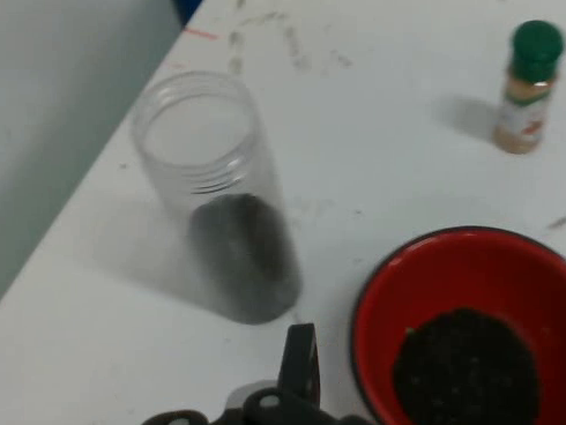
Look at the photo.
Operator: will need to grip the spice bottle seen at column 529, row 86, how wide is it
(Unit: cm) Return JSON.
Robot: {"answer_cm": 3.0}
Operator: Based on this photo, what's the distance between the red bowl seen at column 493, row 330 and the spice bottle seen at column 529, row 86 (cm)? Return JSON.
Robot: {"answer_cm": 16.7}
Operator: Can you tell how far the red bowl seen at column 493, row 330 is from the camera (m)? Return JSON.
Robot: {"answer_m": 0.454}
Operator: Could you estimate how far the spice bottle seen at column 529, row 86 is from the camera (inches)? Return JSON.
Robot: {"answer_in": 18.7}
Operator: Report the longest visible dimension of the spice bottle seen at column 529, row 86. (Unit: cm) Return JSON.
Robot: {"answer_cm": 10.1}
